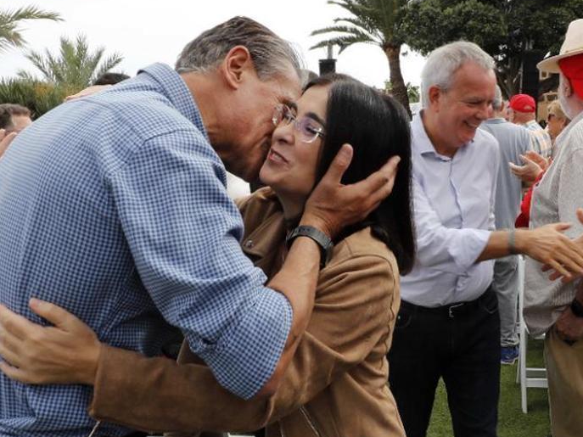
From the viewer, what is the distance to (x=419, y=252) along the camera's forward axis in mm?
3315

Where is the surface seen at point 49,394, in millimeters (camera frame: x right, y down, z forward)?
(-470, 342, 1560)

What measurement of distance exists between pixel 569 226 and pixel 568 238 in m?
0.15

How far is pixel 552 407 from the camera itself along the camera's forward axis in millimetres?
3556

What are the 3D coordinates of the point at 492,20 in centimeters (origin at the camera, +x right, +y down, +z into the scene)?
(852, -842, 3560)

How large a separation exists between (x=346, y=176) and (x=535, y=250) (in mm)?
1264

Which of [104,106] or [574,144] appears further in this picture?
[574,144]

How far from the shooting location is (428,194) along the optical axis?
361cm

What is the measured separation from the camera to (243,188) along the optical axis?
5035mm

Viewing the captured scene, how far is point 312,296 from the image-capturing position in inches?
64.3

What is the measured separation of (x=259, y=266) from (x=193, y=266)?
2.09 ft

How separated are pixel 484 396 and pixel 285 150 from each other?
1.96 meters

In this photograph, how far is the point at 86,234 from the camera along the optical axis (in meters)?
1.48

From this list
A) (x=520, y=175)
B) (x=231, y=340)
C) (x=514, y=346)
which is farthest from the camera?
(x=514, y=346)

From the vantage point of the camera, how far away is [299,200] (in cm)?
210

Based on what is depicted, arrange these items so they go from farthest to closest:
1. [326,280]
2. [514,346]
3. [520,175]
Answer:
[514,346], [520,175], [326,280]

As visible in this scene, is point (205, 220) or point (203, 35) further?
point (203, 35)

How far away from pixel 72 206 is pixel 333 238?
0.69 meters

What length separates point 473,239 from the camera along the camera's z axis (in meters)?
3.27

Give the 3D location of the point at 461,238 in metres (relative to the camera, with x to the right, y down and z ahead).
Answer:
(0.66, 0.08, 3.28)

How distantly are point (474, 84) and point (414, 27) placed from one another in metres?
32.8

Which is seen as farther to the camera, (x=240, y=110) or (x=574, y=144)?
(x=574, y=144)

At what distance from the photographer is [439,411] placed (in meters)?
5.63
